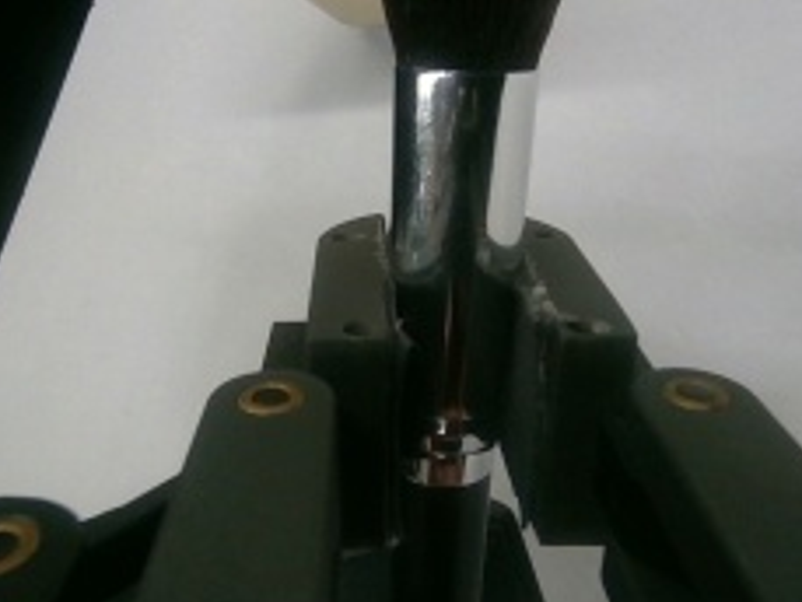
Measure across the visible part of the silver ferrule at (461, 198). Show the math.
Actual size ≈ 2.2 cm
Edges: (459, 276), (465, 76)
Size in pixels = √((465 − 459)² + (276 − 76)²) = 200 px
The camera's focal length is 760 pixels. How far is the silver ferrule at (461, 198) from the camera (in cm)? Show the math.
Distance = focal length × actual size ÷ size in pixels = 760 × 2.2 ÷ 200 = 8.4 cm
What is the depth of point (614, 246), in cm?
18.6
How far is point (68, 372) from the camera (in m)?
0.345
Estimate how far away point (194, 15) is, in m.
0.374
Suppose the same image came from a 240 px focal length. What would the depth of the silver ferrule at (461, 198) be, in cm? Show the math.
Distance = focal length × actual size ÷ size in pixels = 240 × 2.2 ÷ 200 = 2.6 cm
